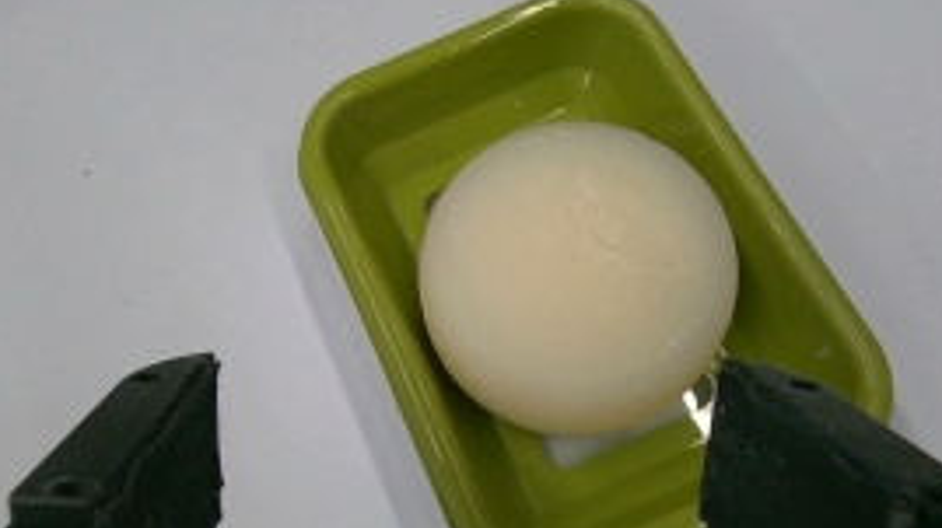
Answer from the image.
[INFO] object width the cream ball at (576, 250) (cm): 6.3
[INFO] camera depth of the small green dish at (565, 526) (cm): 16.6
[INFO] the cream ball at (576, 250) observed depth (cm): 15.0
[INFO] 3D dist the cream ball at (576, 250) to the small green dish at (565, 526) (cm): 6.1
